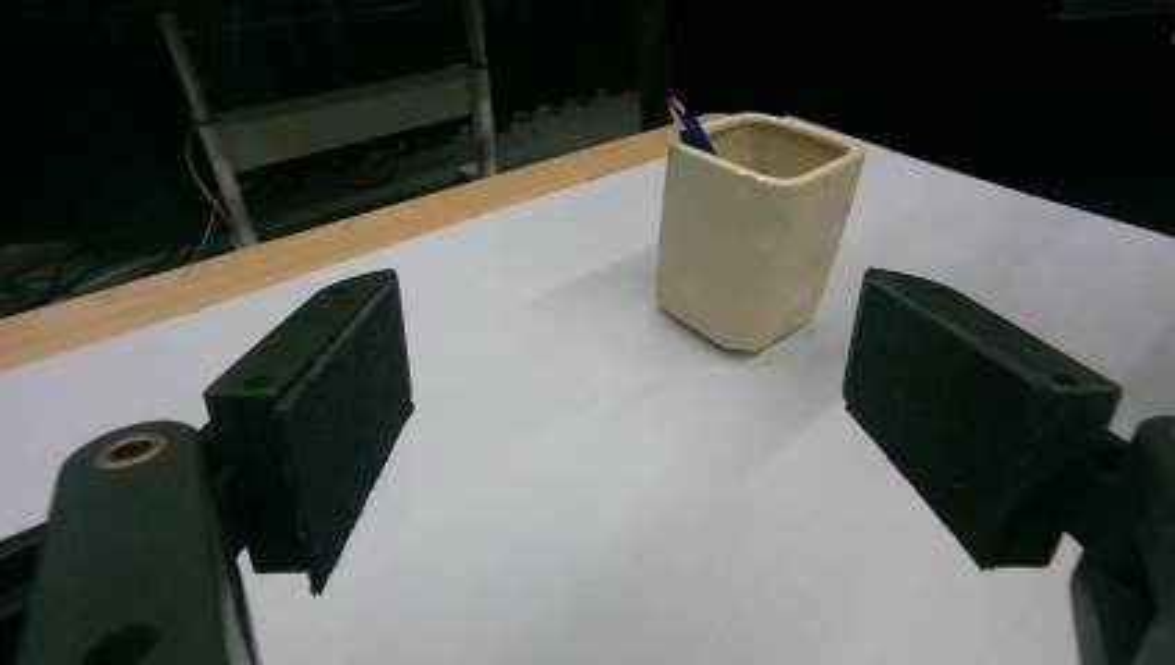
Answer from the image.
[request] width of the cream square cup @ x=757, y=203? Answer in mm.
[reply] 94
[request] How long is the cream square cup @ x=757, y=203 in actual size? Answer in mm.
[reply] 132
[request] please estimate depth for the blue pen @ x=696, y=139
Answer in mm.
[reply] 323
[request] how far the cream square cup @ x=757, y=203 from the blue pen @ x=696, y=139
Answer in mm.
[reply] 62
